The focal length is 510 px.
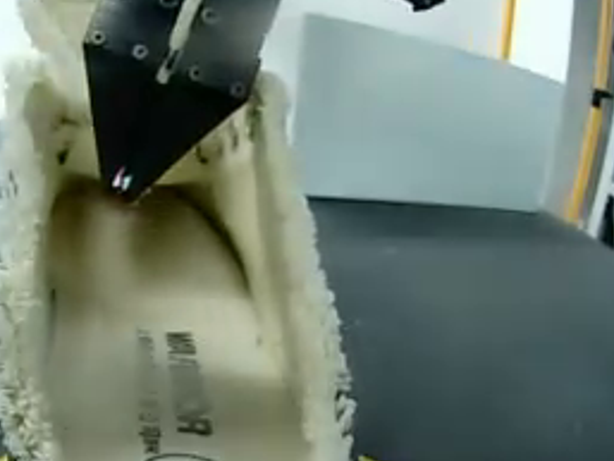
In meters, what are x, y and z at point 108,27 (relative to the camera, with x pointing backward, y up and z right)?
(-0.116, 0.054, -0.048)

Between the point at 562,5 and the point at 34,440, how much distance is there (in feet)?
7.601

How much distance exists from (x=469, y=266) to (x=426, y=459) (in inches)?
7.45

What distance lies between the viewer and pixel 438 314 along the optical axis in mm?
247

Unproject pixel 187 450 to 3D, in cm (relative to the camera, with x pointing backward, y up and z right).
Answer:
(-9.7, -4.6, -2.4)

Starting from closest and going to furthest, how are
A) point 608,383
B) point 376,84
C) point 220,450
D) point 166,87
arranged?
point 220,450 → point 166,87 → point 608,383 → point 376,84

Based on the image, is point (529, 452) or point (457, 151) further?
point (457, 151)

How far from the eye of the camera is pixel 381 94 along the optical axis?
1.276 feet

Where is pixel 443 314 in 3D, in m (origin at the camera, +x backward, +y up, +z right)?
(-0.248, -0.040, 0.070)

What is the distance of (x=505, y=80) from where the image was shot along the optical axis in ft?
1.393

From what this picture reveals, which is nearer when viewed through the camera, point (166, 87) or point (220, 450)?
point (220, 450)

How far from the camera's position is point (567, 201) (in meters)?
2.104

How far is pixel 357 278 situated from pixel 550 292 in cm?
14.0

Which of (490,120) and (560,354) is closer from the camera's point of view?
(560,354)

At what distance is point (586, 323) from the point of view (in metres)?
0.270

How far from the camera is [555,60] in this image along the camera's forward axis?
6.183ft

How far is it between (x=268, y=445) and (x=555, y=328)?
8.53 inches

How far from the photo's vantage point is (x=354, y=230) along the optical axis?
342 millimetres

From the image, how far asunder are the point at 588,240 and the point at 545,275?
168mm

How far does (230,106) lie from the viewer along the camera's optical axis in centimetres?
13.0

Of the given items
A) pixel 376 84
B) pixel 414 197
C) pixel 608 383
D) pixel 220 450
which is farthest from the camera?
pixel 414 197

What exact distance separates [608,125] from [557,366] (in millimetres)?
2230

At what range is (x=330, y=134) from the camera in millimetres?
388
